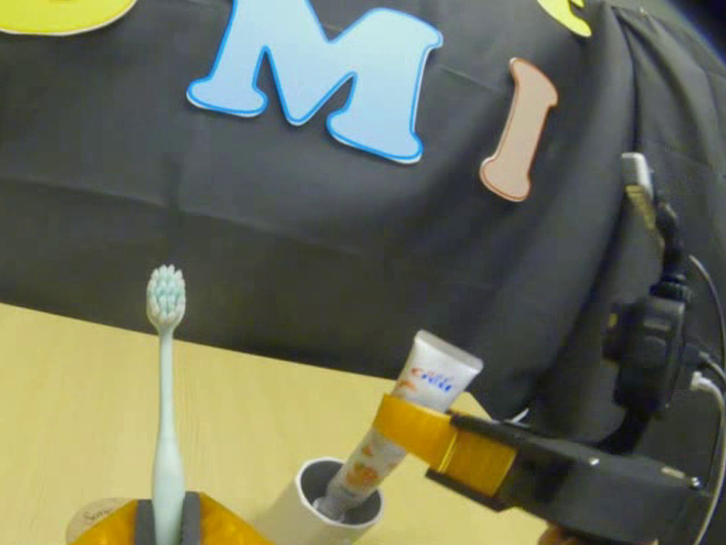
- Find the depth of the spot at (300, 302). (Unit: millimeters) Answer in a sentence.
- It's about 807 mm away.
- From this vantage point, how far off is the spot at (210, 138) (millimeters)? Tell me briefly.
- About 643 mm.
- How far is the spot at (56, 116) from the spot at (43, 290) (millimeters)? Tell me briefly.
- ~348 mm
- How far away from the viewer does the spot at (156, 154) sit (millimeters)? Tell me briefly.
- 613 mm.
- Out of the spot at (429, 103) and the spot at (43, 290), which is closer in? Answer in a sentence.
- The nearer one is the spot at (43, 290).
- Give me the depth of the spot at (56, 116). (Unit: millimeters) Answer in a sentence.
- It's 522 mm away.
